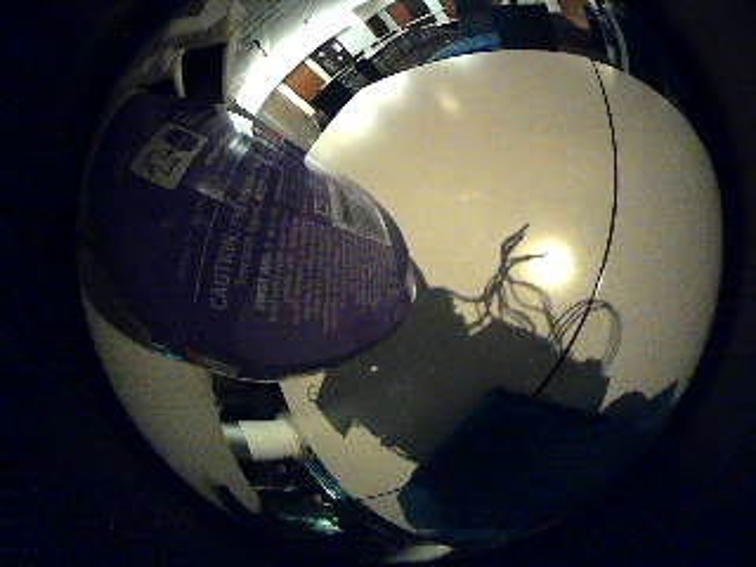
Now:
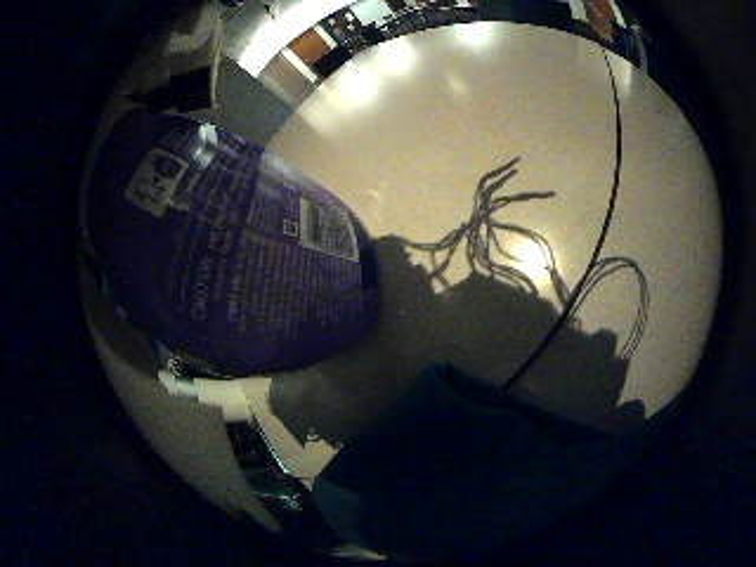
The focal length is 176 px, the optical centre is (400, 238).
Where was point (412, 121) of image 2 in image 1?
[435, 185]
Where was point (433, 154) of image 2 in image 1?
[459, 221]
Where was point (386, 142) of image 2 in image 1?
[415, 206]
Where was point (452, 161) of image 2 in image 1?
[476, 229]
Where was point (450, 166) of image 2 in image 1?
[474, 233]
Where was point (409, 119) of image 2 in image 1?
[432, 182]
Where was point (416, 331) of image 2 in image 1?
[465, 359]
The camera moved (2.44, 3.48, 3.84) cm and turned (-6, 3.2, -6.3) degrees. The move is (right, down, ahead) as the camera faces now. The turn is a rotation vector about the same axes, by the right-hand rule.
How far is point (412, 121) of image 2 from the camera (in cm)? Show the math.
In image 1: (435, 185)
Lens distortion: too large to triangulate
Depth: about 14.6 cm
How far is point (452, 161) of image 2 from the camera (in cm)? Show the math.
In image 1: (476, 229)
Lens distortion: small
Without the rotation = (476, 229) rotated by (6, -3.2, 6.3) degrees = (467, 219)
Parallax in y = 219 - 161 = 58 px
Pixels from centre = 219 - 238 = -19 px
Depth = (focal length * move down - pixels from centre * move ahead) / parallax = (176 * 3.48 - (-19) * 3.84) / 58 = (612.48 - (-72.96)) / 58 = 685.44 / 58 = 11.8 cm
